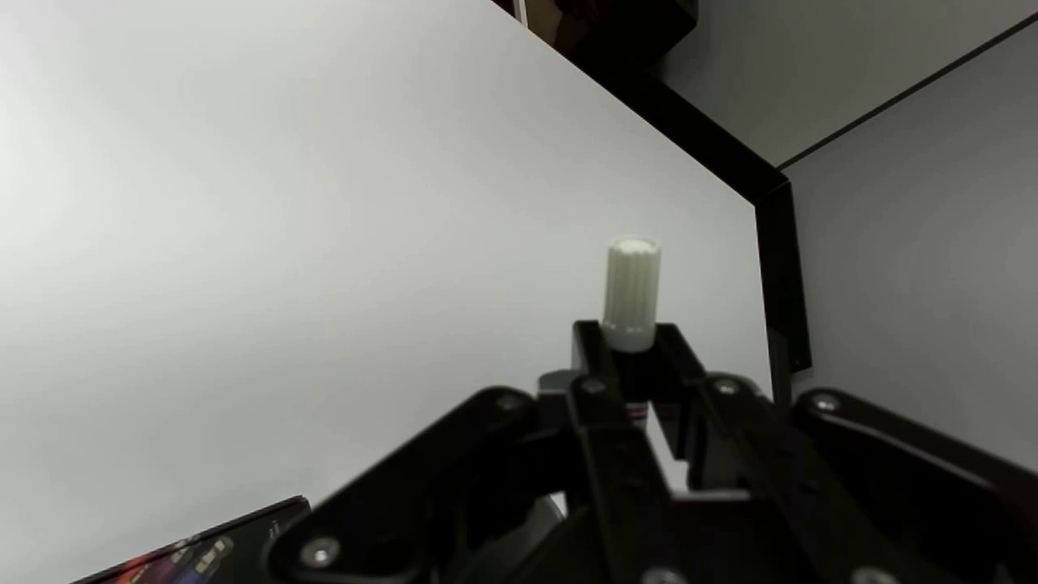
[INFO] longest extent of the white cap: 3.2 centimetres
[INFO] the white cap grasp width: 1.4 centimetres
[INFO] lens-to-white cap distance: 16.4 centimetres
